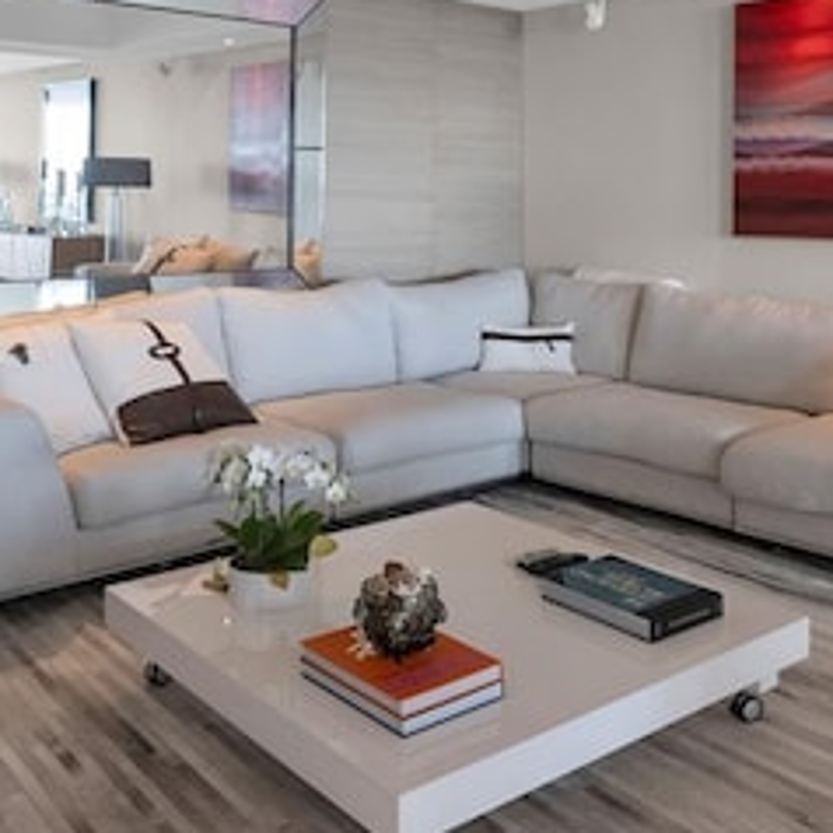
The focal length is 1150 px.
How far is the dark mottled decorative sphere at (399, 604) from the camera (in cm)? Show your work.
Opposite edges: (396, 560), (396, 659)
Physical size ≈ 20.3 cm
Size in the image = 659 − 560 = 99 px
Depth = focal length × physical size ÷ size in the image = 1150 × 20.3 ÷ 99 = 235.8 cm
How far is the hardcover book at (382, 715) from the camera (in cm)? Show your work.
Opposite edges: (306, 679), (503, 693)
Physical size ≈ 38.7 cm
Size in the image = √((503 − 306)² + (693 − 679)²) = 197 px
Depth = focal length × physical size ÷ size in the image = 1150 × 38.7 ÷ 197 = 225.9 cm
